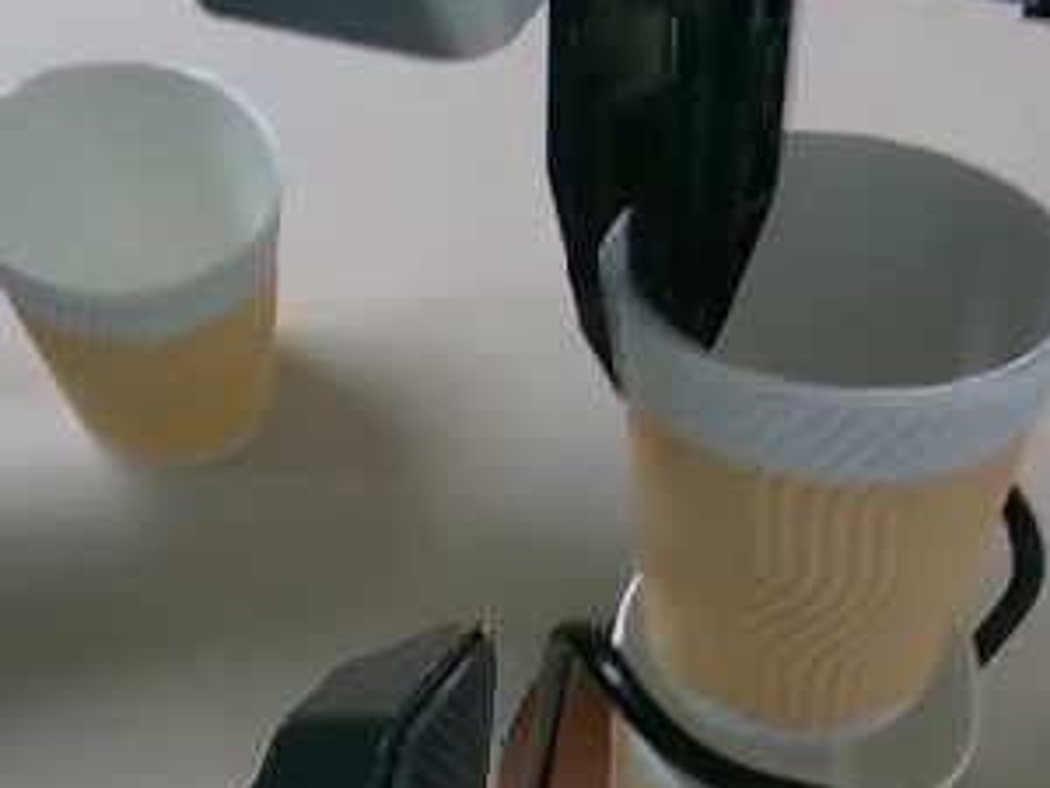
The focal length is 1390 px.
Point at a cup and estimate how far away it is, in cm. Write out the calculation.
Location: (117, 190)
Opposite edges: (115, 64), (115, 446)
Apparent size = 446 - 64 = 382 px
Actual size ≈ 10.0 cm
Depth = focal length · actual size / apparent size = 1390 · 10.0 / 382 = 36.4 cm
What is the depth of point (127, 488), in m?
0.380
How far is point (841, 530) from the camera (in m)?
0.197
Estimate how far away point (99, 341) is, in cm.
32.9
